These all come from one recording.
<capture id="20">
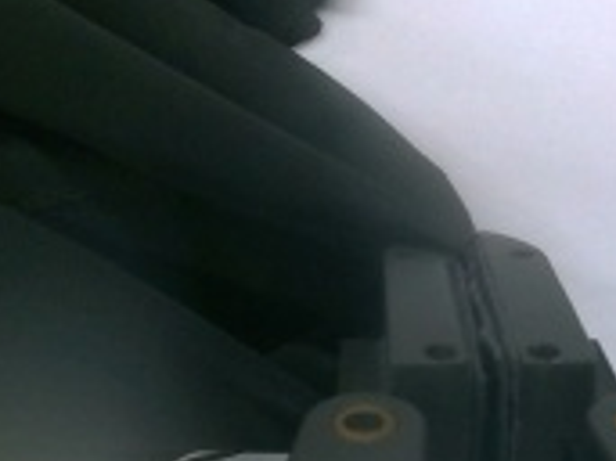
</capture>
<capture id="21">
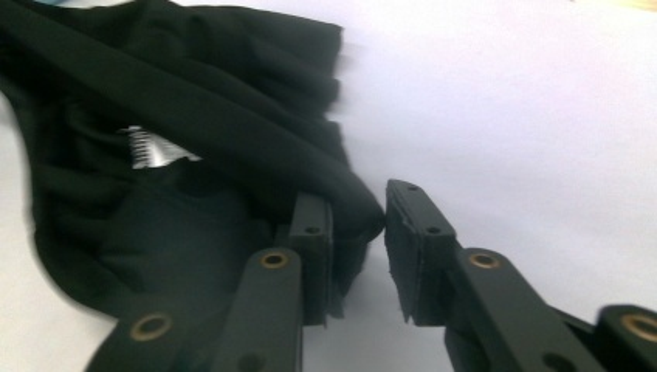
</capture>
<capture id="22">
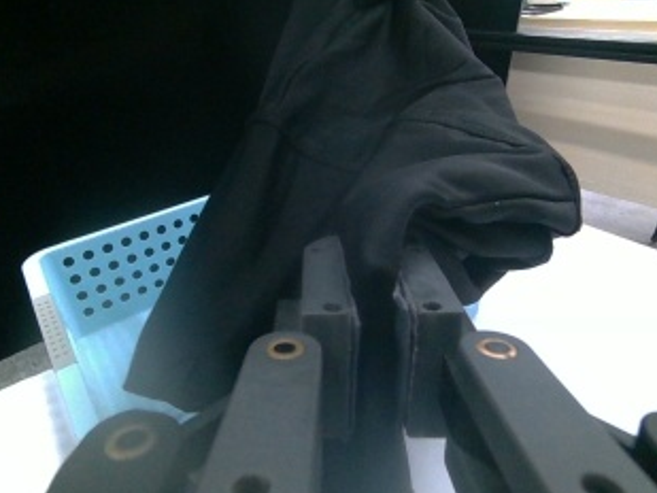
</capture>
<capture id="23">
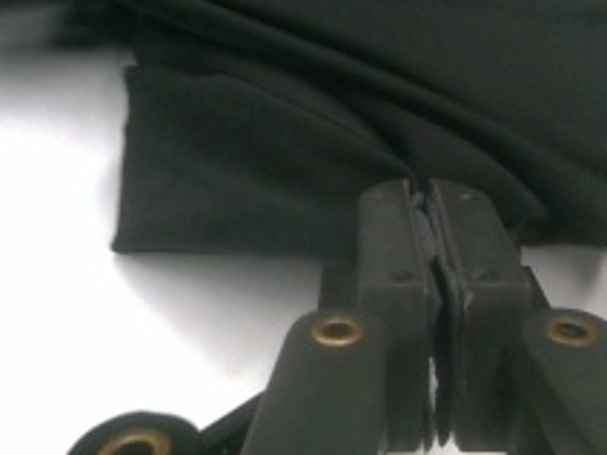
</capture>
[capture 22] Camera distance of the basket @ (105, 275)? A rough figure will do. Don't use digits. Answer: Thirty-eight centimetres
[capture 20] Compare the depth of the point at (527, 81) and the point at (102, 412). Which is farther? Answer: The point at (527, 81)
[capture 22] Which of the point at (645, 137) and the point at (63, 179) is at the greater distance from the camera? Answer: The point at (645, 137)
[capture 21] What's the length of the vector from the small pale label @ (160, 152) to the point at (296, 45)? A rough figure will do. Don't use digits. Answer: Twelve centimetres
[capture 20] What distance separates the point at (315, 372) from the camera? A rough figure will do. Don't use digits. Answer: Thirteen centimetres
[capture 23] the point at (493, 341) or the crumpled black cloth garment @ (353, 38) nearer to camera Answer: The point at (493, 341)
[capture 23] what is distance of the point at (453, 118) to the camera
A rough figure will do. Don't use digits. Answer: Fifteen centimetres
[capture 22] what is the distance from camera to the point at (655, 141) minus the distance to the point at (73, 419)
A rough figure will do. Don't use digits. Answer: One hundred six centimetres
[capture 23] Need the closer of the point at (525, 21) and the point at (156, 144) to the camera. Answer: The point at (156, 144)
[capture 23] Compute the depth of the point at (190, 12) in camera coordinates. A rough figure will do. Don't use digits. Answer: Fifteen centimetres
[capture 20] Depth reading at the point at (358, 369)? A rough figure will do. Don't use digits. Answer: Nine centimetres
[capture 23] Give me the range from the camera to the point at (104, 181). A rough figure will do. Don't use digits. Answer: Fifteen centimetres
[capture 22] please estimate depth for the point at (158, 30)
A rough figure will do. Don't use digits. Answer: Sixty centimetres
